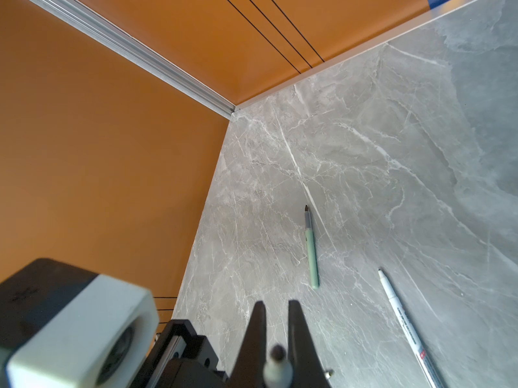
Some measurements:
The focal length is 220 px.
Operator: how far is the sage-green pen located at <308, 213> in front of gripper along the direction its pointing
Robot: ~24.2 cm
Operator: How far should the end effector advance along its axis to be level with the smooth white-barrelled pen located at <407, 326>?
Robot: ~7.7 cm
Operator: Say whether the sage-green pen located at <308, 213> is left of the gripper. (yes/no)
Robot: no
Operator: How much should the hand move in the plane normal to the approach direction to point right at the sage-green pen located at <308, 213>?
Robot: 4.6 cm to the right, 10.6 cm down
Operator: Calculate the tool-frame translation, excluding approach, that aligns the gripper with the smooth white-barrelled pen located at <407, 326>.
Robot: 12.9 cm to the right, 12.6 cm down
